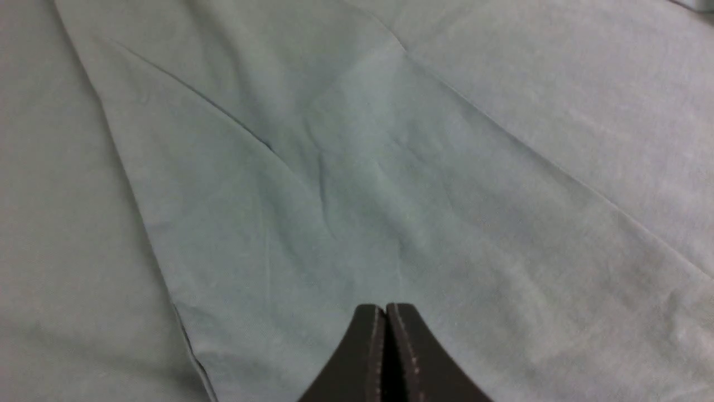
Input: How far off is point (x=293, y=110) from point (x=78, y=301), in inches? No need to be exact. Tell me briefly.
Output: Point (x=78, y=301) and point (x=293, y=110) are 6 inches apart.
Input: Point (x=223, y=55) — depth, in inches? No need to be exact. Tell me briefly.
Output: Along the camera's viewing axis, point (x=223, y=55) is 12 inches out.
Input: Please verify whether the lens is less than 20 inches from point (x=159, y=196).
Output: Yes.
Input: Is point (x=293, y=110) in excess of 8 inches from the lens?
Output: Yes.
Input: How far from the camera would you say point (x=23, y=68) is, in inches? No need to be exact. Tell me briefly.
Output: The camera is separated from point (x=23, y=68) by 13 inches.
